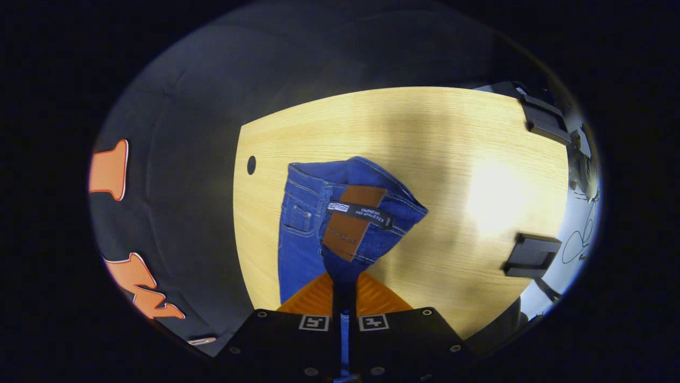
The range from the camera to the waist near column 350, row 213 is 14.0 cm.
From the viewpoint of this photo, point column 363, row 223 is 13.0 cm away.
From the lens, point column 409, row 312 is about 6.2 cm away.
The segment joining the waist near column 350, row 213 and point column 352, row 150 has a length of 11.8 cm.
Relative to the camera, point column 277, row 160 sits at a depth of 33.0 cm.
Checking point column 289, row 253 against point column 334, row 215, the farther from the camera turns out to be point column 289, row 253.
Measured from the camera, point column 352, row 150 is 22.3 cm away.
